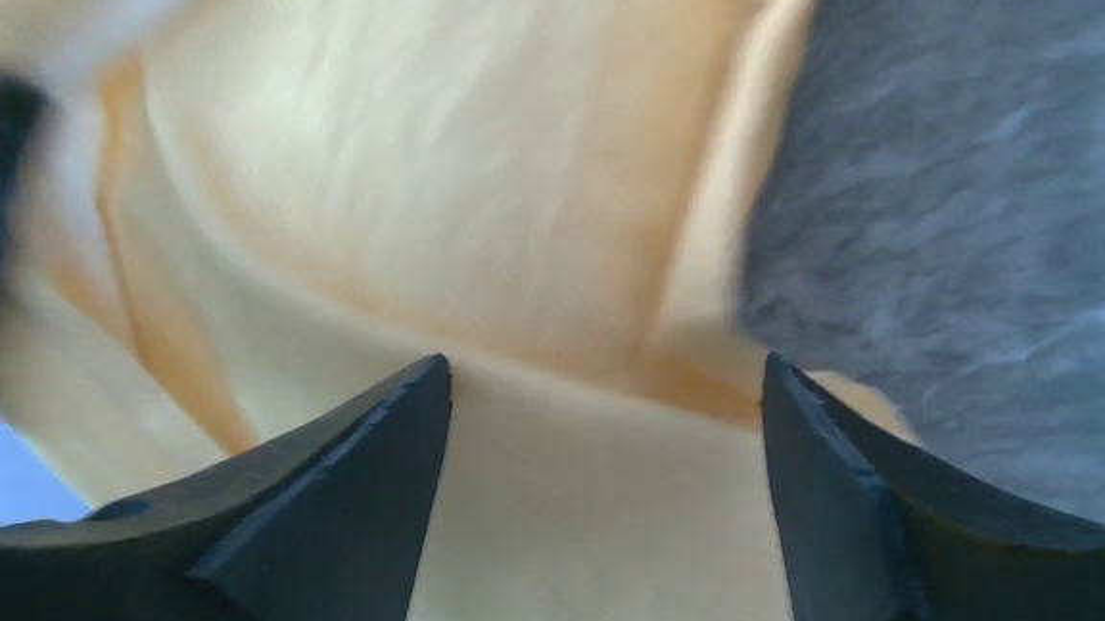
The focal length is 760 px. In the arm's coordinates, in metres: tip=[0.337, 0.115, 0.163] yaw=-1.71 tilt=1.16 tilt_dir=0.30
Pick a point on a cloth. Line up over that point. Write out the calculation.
Cloth: at (463, 121)
Spot straight below the gripper: (927, 369)
Gap right in the picture: about -0.032 m
Gap up in the picture: about 0.055 m
Picture right, in the arm's axes = (cos(yaw), sin(yaw)) = (cos(-1.71), sin(-1.71)) = (-0.139, -0.990)
Picture up, in the arm's axes = (-sin(yaw), cos(yaw)) = (0.990, -0.139)
Move = gap right * picture right + gap up * picture up = -0.032 * (-0.139, -0.990) + 0.055 * (0.990, -0.139) = (0.059, 0.024) m
Goal = tip + move = (0.337, 0.115) + (0.059, 0.024) = (0.396, 0.139) m
Distance to move = sqrt(0.059^2 + 0.024^2) = 0.064 m
Lined up before the move (within 0.02 m)? 0.064 >= 0.02, so no
